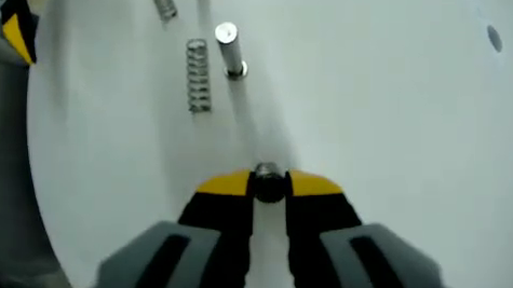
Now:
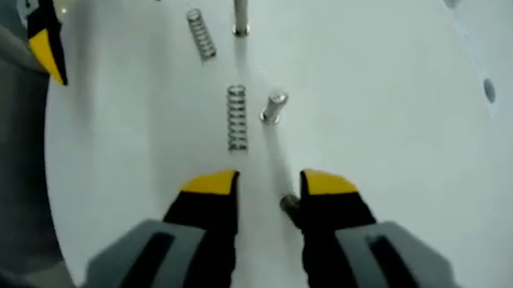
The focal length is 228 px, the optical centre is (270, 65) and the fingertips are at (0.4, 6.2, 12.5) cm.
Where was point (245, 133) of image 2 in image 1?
[208, 92]
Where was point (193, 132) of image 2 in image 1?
[155, 97]
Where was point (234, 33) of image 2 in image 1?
out of view
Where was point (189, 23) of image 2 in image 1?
out of view
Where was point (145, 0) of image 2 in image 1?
out of view
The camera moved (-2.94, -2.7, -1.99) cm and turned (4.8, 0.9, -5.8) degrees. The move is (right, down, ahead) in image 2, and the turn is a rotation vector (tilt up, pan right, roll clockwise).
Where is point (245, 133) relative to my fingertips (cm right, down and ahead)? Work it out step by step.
Match in image 1: (208, 92)
Lens distortion: small
Corrected for the turn = (208, 92) rotated by (-4.8, -0.9, 5.8) degrees = (200, 105)
Shift in x = 200 - 245 = -45 px
Pixels from centre = 200 - 270 = -70 px
Depth = (focal length * move right - pixels from centre * move ahead) / shift = (228 * (-2.94) - (-70) * (-1.99)) / (-45) = (-670.32 - 139.3) / (-45) = -809.62 / (-45) = 18.0 cm
Right of the camera: about -2.0 cm
Down from the camera: about 5.6 cm
Offset = (right, down, depth) - fingertips = (-2.0, 5.6, 18.0) - (0.4, 6.2, 12.5) = (-2.4, -0.6, 5.5) cm
Would closing now pinch that exact spot? no
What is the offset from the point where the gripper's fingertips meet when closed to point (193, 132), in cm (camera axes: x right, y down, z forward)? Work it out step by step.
Match in image 1: (155, 97)
Lens distortion: too large to triangulate
Estimated depth: about 17.4 cm
Right of the camera: about -6.3 cm
Down from the camera: about 5.5 cm
Offset = (right, down, depth) - fingertips = (-6.3, 5.5, 17.4) - (0.4, 6.2, 12.5) = (-6.7, -0.7, 4.9) cm
Would closing now pinch that exact spot? no
